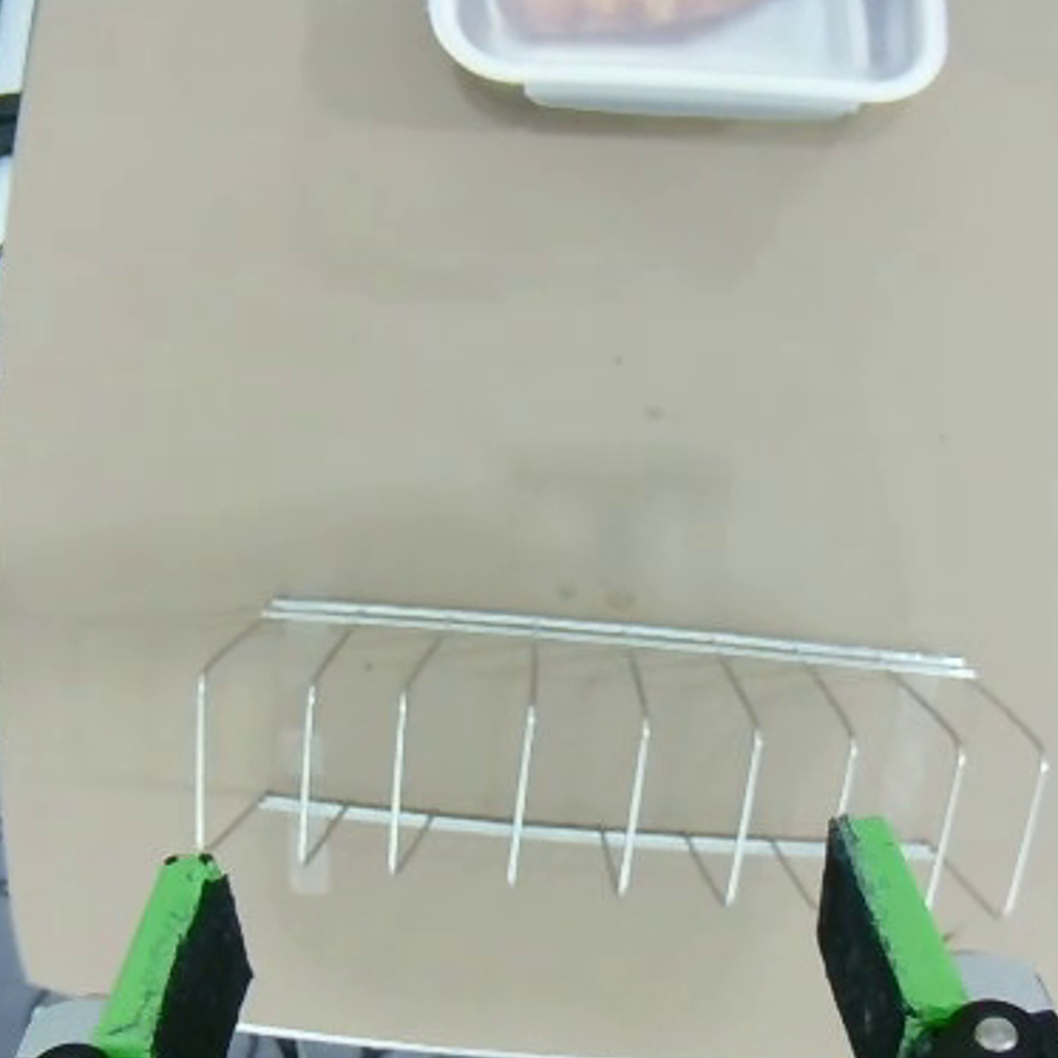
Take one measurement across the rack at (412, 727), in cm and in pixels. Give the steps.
Real size ≈ 11.2 cm
Opposite edges: (609, 876), (631, 624)
Size in the image = √((631 - 609)² + (876 - 624)²) = 253 px
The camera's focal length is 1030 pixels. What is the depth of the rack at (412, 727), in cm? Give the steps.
Depth = focal length · real size / size in the image = 1030 · 11.2 / 253 = 45.6 cm
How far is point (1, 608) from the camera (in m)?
0.427
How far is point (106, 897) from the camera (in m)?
0.453
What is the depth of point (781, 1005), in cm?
45.5
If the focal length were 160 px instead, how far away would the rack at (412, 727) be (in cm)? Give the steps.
Depth = focal length · real size / size in the image = 160 · 11.2 / 253 = 7.1 cm
